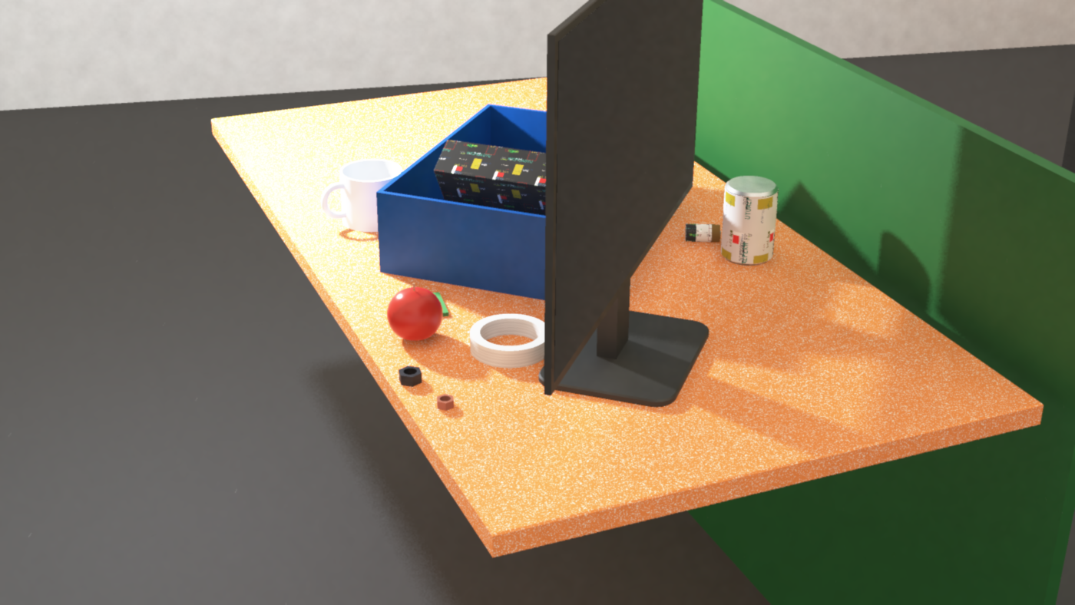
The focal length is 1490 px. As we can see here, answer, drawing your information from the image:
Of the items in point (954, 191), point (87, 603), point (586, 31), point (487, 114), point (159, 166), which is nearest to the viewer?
point (586, 31)

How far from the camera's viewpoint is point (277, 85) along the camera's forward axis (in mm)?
5083

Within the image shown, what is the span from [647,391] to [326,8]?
3526 millimetres

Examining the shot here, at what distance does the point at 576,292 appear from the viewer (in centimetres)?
157.2

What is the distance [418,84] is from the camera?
17.021ft

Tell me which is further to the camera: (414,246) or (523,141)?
(523,141)

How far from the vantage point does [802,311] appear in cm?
197.4

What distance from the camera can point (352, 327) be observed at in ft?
6.319

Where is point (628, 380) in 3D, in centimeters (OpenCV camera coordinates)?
(10.9, 9.3, 178.3)

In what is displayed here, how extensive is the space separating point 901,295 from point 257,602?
123.9 centimetres

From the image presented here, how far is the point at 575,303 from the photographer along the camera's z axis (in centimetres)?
157.6

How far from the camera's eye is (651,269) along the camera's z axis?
6.848 feet

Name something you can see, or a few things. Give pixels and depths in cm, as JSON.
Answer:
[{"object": "nut", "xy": [410, 376], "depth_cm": 178.0}]

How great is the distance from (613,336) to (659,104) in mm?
287

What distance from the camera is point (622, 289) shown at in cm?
176.7

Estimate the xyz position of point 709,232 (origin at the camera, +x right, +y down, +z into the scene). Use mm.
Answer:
(249, -102, 2158)

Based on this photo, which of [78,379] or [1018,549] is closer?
[1018,549]

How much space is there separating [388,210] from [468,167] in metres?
0.123
